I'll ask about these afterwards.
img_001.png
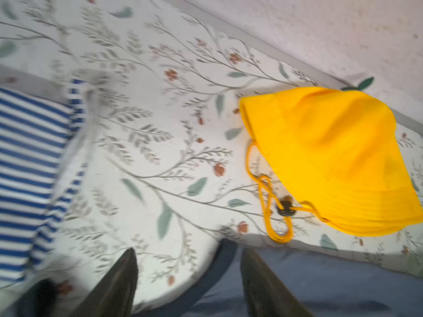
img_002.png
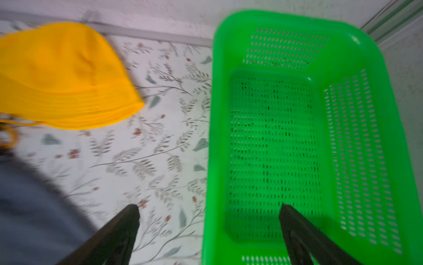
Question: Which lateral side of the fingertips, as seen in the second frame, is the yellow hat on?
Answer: left

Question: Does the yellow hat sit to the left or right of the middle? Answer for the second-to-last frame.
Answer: right

